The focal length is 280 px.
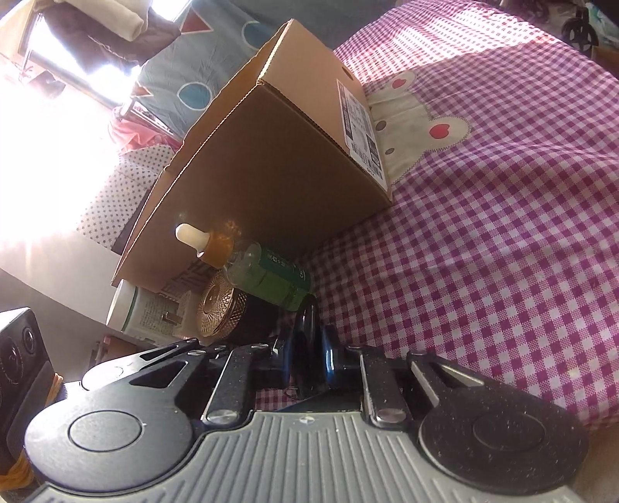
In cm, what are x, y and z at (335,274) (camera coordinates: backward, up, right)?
(-18.0, -0.7, 1.8)

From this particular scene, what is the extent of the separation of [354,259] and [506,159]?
106 mm

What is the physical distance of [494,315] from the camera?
0.10 metres

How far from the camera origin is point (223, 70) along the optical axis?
123.7 cm

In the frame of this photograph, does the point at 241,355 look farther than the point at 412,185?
No

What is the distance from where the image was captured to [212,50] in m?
1.14

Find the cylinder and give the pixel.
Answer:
[306, 320]

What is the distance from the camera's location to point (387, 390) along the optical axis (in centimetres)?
6.7

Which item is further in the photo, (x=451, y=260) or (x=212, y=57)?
(x=212, y=57)

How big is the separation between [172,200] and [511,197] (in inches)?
7.56

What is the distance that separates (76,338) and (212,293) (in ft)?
4.38

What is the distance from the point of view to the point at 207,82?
1296mm

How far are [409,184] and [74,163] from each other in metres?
2.18

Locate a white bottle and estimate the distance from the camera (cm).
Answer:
(127, 310), 21.8 cm

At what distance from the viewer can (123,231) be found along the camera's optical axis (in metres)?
0.99

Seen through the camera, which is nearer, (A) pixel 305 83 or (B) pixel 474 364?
(B) pixel 474 364

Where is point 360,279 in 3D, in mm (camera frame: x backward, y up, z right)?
(-163, -9, 30)

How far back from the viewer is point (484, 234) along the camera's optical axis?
118 millimetres

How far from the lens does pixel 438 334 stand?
0.12 m
